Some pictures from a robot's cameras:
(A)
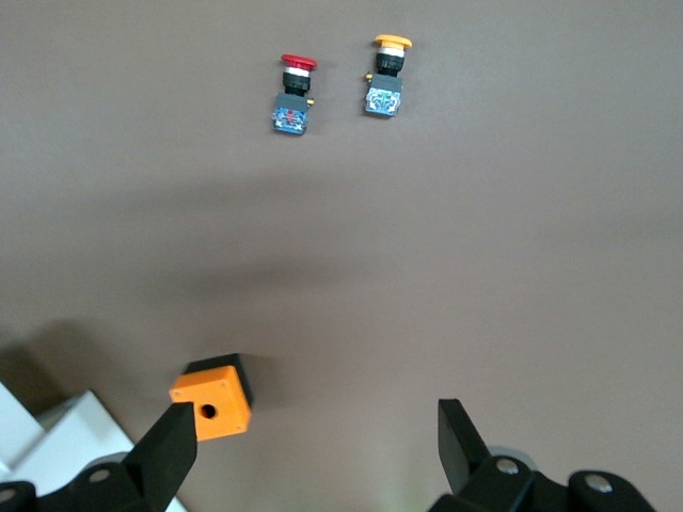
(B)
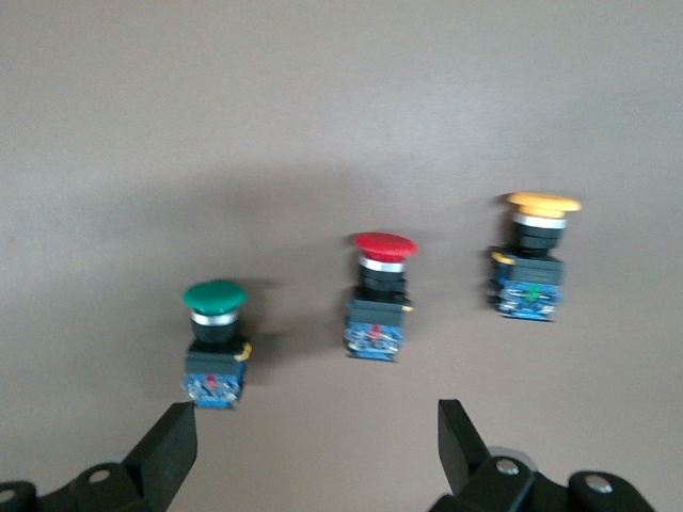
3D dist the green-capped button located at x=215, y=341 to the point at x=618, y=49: 12 inches
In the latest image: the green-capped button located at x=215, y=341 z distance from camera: 10 inches
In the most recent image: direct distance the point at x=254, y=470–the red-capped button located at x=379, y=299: 7 inches
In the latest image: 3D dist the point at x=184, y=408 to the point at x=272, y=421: 7 inches
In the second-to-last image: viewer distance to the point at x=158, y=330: 21 inches
